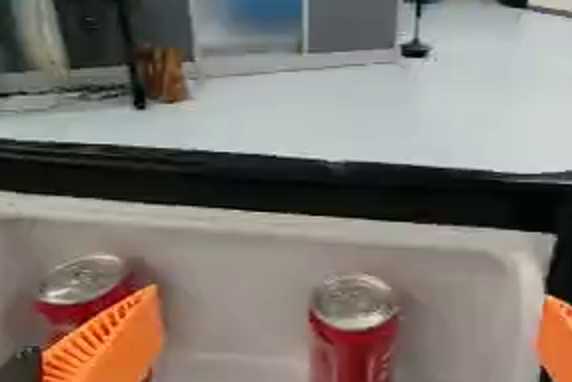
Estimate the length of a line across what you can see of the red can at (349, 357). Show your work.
True size ≈ 4.9 cm
Edge pixels: (313, 357), (391, 357)
Apparent size = 391 − 313 = 78 px
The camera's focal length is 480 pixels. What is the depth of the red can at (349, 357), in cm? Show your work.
Distance from the camera = focal length × true size / apparent size = 480 × 4.9 / 78 = 30.2 cm
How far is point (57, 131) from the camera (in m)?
2.629
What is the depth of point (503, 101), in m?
3.424
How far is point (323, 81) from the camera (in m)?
3.755
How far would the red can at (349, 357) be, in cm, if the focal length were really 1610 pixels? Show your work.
Distance from the camera = focal length × true size / apparent size = 1610 × 4.9 / 78 = 101.1 cm
